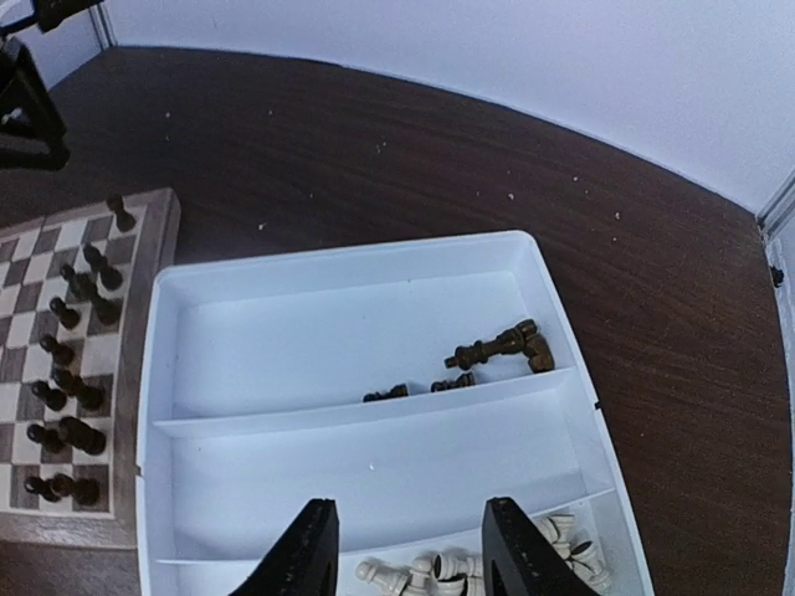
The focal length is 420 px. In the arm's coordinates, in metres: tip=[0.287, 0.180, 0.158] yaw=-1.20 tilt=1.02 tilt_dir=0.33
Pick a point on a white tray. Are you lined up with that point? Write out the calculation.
White tray: at (266, 353)
Going straight down, the gripper lands at: (393, 538)
Offset right in the image: about -0.087 m
Offset up in the image: about 0.115 m
Image right, in the arm's axes = (cos(yaw), sin(yaw)) = (cos(-1.20), sin(-1.20)) = (0.362, -0.932)
Image up, in the arm's axes = (-sin(yaw), cos(yaw)) = (0.932, 0.362)
Move = offset right * image right + offset up * image up = -0.087 * (0.362, -0.932) + 0.115 * (0.932, 0.362) = (0.076, 0.123) m
Goal = tip + move = (0.287, 0.180) + (0.076, 0.123) = (0.363, 0.303) m
Length of the move = sqrt(0.076^2 + 0.123^2) = 0.145 m
Lined up (within 0.02 m)? 0.145 >= 0.02, so no
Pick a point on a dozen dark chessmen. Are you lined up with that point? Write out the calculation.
Dozen dark chessmen: at (523, 338)
Going straight down, the gripper lands at: (393, 538)
Offset right in the image: about 0.085 m
Offset up in the image: about 0.125 m
Image right, in the arm's axes = (cos(yaw), sin(yaw)) = (cos(-1.20), sin(-1.20)) = (0.362, -0.932)
Image up, in the arm's axes = (-sin(yaw), cos(yaw)) = (0.932, 0.362)
Move = offset right * image right + offset up * image up = 0.085 * (0.362, -0.932) + 0.125 * (0.932, 0.362) = (0.147, -0.034) m
Goal = tip + move = (0.287, 0.180) + (0.147, -0.034) = (0.434, 0.146) m
Length of the move = sqrt(0.147^2 + (-0.034)^2) = 0.151 m
Lined up (within 0.02 m)? 0.151 >= 0.02, so no
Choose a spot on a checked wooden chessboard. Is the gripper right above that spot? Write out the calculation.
Checked wooden chessboard: at (37, 247)
Going straight down, the gripper lands at: (393, 538)
Offset right in the image: about -0.326 m
Offset up in the image: about 0.188 m
Image right, in the arm's axes = (cos(yaw), sin(yaw)) = (cos(-1.20), sin(-1.20)) = (0.362, -0.932)
Image up, in the arm's axes = (-sin(yaw), cos(yaw)) = (0.932, 0.362)
Move = offset right * image right + offset up * image up = -0.326 * (0.362, -0.932) + 0.188 * (0.932, 0.362) = (0.057, 0.372) m
Goal = tip + move = (0.287, 0.180) + (0.057, 0.372) = (0.344, 0.552) m
Length of the move = sqrt(0.057^2 + 0.372^2) = 0.376 m
Lined up (within 0.02 m)? 0.376 >= 0.02, so no
